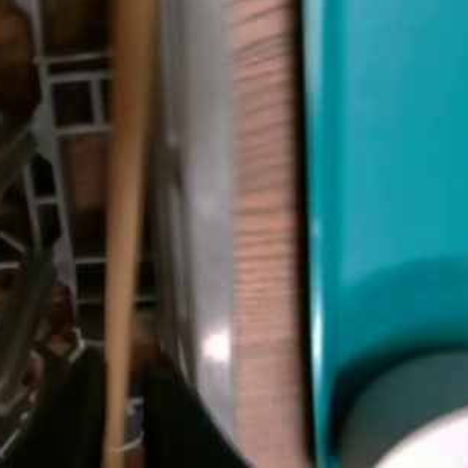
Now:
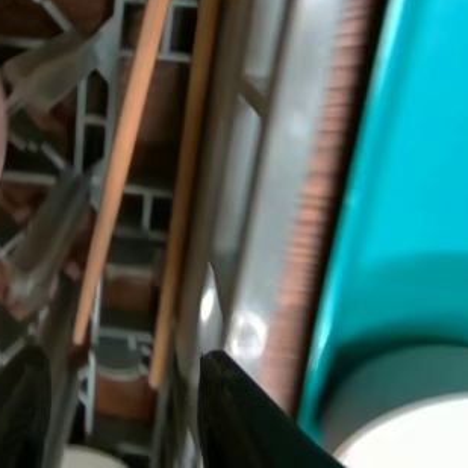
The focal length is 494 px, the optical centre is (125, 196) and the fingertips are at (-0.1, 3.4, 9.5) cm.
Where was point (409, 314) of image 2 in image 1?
[402, 326]
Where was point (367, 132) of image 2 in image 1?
[315, 162]
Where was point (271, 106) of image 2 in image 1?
[185, 178]
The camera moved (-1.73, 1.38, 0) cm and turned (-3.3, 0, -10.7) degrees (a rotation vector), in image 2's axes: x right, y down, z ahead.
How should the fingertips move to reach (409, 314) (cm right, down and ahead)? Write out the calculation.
In image 1: (402, 326)
Lens distortion: small
Without the rotation = (402, 326) rotated by (3.3, 0, 10.7) degrees = (372, 344)
Disparity in x = 372 - 409 = -37 px
Pixels from centre = 372 - 125 = 247 px
Depth = (focal length × move right - pixels from centre × move ahead) / disparity = (494 × (-1.73) - 247 × 0) / (-37) = (-854.62 - 0) / (-37) = -854.62 / (-37) = 23.1 cm
Right of the camera = (x - centre x) × depth / focal length = (409 - 125) × 23.1 / 494 = 13.3 cm
Down from the camera = (y - centre y) × depth / focal length = (314 - 196) × 23.1 / 494 = 5.5 cm
Offset = (right, down, depth) - fingertips = (13.3, 5.5, 23.1) - (-0.1, 3.4, 9.5) = (13.4, 2.1, 13.6) cm
If I closed now, would that point be between the fingertips? no
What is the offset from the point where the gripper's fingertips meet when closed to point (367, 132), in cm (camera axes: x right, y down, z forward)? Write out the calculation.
In image 1: (315, 162)
Lens distortion: small
Without the rotation = (315, 162) rotated by (3.3, 0, 10.7) degrees = (321, 170)
Disparity in x = 321 - 367 = -46 px
Pixels from centre = 321 - 125 = 196 px
Depth = (focal length × move right - pixels from centre × move ahead) / disparity = (494 × (-1.73) - 196 × 0) / (-46) = (-854.62 - 0) / (-46) = -854.62 / (-46) = 18.6 cm
Right of the camera = (x - centre x) × depth / focal length = (367 - 125) × 18.6 / 494 = 9.1 cm
Down from the camera = (y - centre y) × depth / focal length = (132 - 196) × 18.6 / 494 = -2.4 cm
Offset = (right, down, depth) - fingertips = (9.1, -2.4, 18.6) - (-0.1, 3.4, 9.5) = (9.2, -5.8, 9.1) cm
If I closed now, would that point be between the fingertips? no
